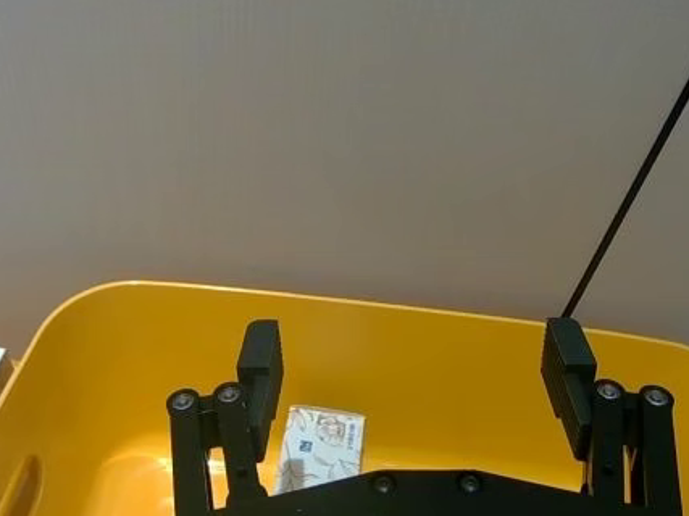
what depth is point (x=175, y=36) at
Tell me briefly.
Depth: 20.2 centimeters.
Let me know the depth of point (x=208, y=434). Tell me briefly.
Approximately 15.2 centimeters.
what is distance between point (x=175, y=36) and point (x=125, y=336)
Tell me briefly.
Best guess: 13.8 centimeters.
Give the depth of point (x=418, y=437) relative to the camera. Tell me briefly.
About 32.7 centimeters from the camera.
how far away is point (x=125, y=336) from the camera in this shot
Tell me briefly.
Maybe 28.2 centimeters.
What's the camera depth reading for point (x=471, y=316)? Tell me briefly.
Close to 27.8 centimeters.
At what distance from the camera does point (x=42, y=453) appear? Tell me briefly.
I'd say 25.8 centimeters.
